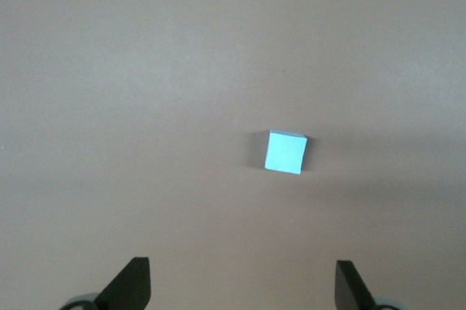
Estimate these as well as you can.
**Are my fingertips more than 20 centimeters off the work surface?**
yes

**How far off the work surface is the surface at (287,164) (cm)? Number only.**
6.0

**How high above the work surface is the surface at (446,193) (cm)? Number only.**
0.0

